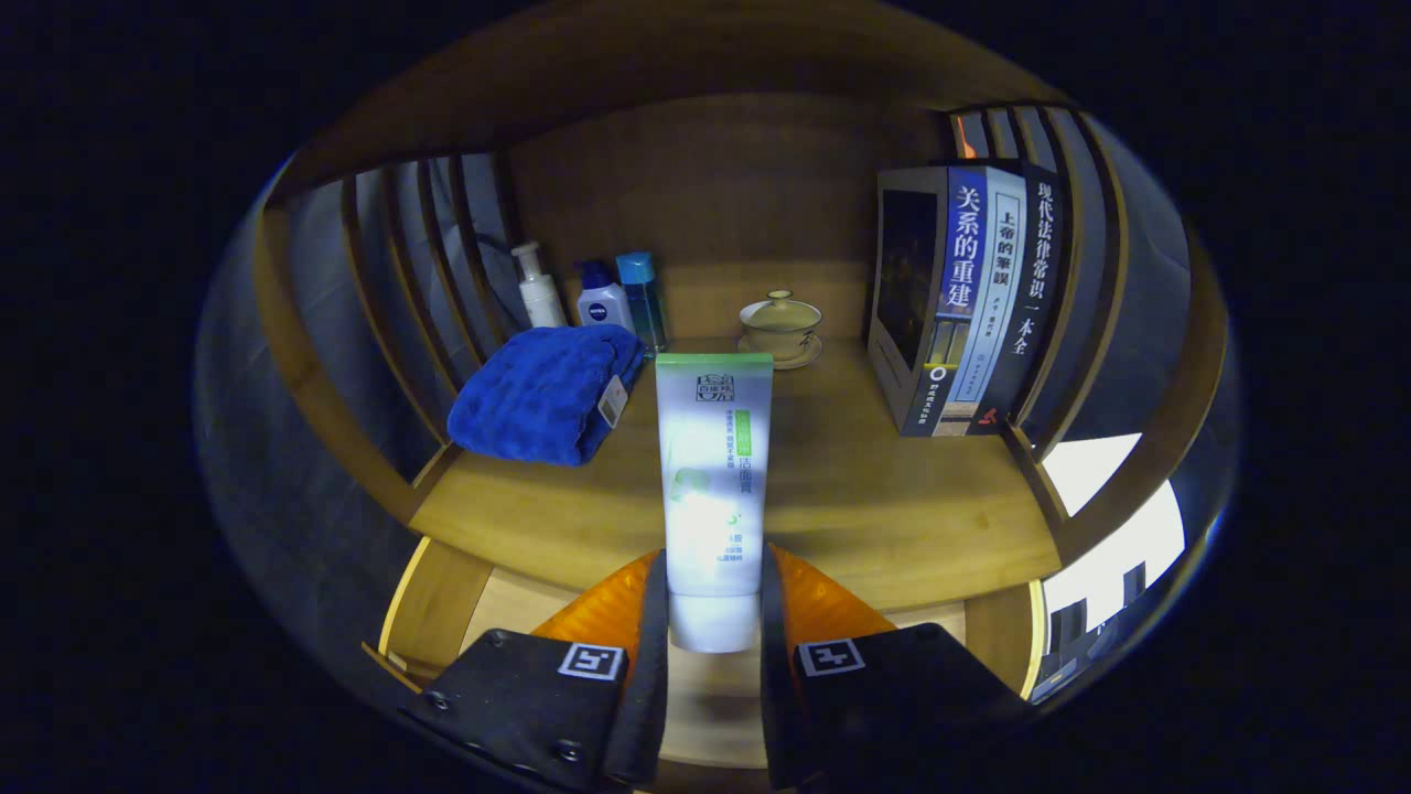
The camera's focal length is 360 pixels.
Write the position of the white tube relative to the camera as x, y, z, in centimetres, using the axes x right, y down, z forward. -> [0.1, -1.0, 11.6]
